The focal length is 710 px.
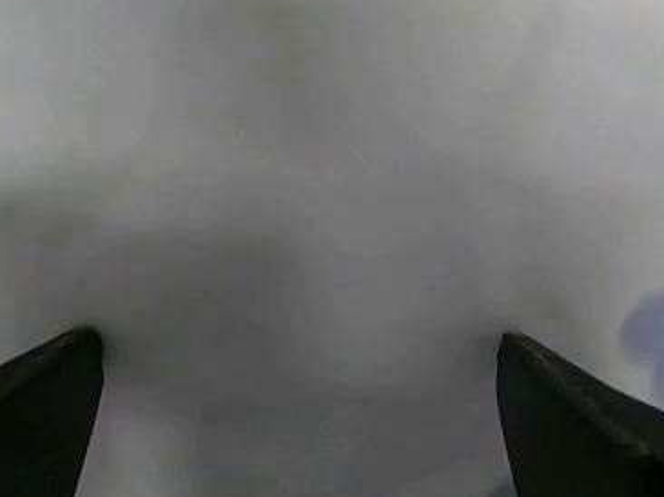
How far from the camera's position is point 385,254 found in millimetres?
143

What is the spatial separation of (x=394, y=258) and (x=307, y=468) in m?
0.053

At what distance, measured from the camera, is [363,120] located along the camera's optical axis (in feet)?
0.441

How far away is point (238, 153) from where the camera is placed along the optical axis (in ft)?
0.446

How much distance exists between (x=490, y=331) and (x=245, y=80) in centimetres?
7.1

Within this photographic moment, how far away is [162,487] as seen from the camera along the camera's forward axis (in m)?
0.160

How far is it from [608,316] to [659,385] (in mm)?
21

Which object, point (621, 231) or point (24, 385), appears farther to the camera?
point (621, 231)

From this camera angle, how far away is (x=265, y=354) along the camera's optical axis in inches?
5.90

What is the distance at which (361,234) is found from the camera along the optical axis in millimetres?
141

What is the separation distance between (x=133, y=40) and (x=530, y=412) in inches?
3.81

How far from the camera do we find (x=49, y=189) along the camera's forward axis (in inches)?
5.44

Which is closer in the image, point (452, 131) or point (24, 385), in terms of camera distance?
point (24, 385)

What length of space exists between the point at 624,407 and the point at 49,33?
0.114 metres

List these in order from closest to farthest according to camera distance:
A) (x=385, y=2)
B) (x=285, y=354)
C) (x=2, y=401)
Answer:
(x=2, y=401)
(x=385, y=2)
(x=285, y=354)

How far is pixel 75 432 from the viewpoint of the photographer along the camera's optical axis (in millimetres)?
134

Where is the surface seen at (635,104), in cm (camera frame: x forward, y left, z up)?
(13.4, -5.7, 2.7)

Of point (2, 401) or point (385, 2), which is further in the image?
point (385, 2)

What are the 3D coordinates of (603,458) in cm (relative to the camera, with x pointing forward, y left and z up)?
(9.2, -3.5, -2.7)

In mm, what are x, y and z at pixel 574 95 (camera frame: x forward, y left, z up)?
(133, -45, 28)

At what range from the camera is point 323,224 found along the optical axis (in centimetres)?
14.1

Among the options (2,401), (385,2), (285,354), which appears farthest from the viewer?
(285,354)
